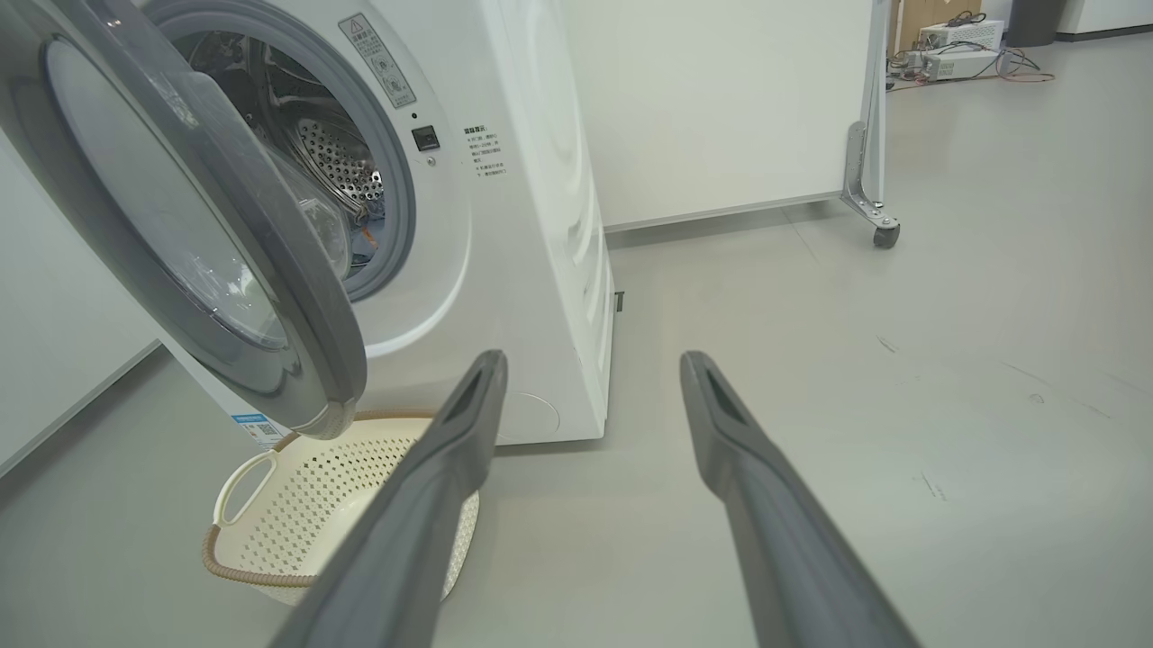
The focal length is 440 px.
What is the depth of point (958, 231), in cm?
93.6
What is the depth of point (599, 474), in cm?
64.3
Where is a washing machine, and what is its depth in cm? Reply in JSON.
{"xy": [282, 237], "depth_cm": 25.6}
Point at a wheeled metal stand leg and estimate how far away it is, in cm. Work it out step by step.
Position in the image: (867, 208)
Edge pixels: (847, 142), (882, 248)
Size in the image = √((882 - 847)² + (248 - 142)²) = 112 px
Physical size ≈ 25.3 cm
Depth = focal length × physical size / size in the image = 440 × 25.3 / 112 = 99.4 cm
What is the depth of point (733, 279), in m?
0.978
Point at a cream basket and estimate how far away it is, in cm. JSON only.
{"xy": [270, 547], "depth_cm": 56.5}
